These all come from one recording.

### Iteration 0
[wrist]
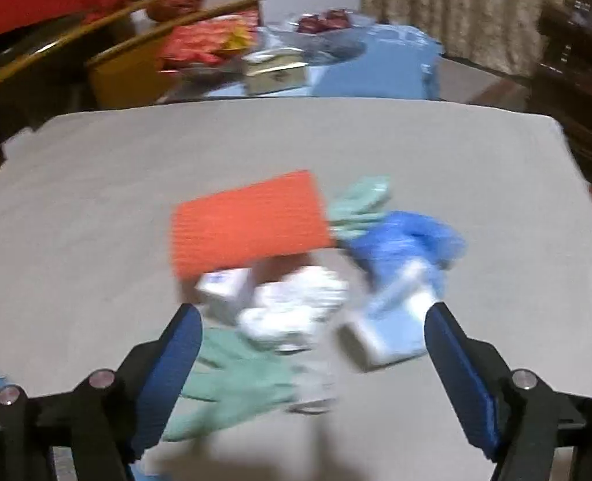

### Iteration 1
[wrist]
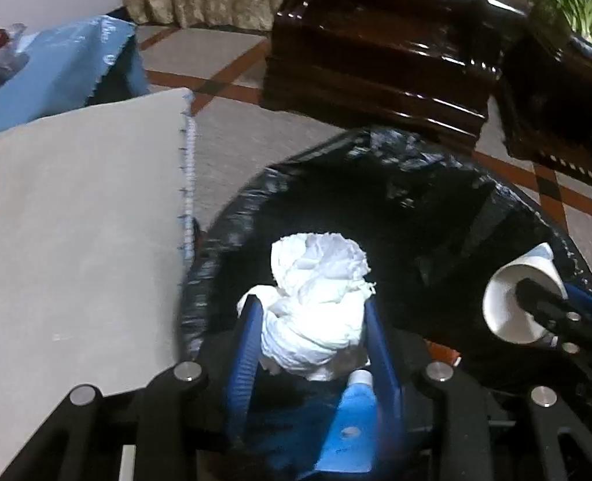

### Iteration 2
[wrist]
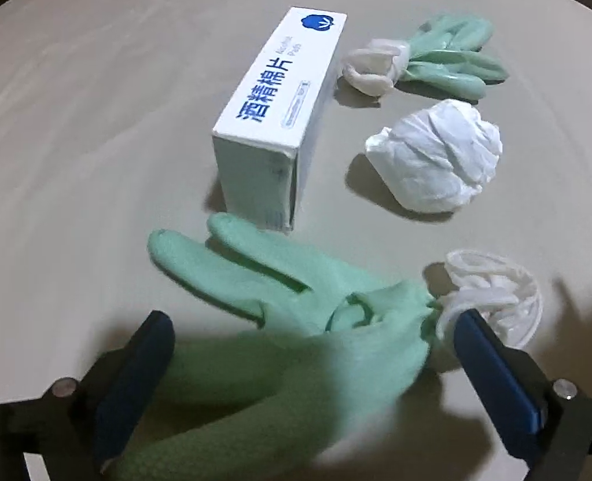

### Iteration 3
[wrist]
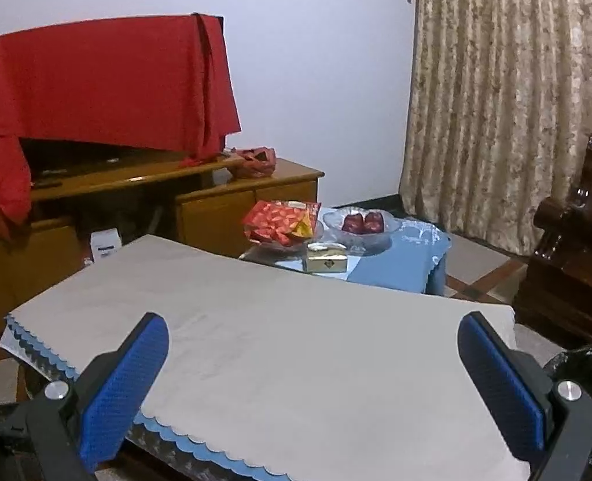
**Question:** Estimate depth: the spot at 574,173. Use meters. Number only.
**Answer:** 1.717

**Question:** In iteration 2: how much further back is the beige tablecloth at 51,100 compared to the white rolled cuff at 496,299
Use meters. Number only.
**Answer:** 0.117

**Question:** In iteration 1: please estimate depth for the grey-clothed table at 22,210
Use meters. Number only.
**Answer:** 0.299

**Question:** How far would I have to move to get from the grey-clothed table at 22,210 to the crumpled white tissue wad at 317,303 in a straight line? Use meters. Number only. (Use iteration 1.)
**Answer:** 0.352

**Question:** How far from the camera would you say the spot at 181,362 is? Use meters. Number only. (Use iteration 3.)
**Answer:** 0.689

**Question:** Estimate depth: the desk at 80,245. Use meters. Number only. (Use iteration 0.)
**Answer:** 0.431

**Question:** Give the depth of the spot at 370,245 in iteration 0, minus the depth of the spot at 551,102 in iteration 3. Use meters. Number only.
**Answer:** -1.438

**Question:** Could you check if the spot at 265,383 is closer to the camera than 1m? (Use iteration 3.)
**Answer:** yes

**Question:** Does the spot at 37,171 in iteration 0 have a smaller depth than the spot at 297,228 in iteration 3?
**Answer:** yes

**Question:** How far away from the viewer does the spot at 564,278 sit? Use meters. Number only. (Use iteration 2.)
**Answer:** 0.137

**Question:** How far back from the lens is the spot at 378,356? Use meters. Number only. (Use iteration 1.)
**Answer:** 0.096

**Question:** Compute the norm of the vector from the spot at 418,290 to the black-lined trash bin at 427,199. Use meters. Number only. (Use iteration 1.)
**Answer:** 0.092

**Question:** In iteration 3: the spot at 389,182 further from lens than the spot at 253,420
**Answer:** yes

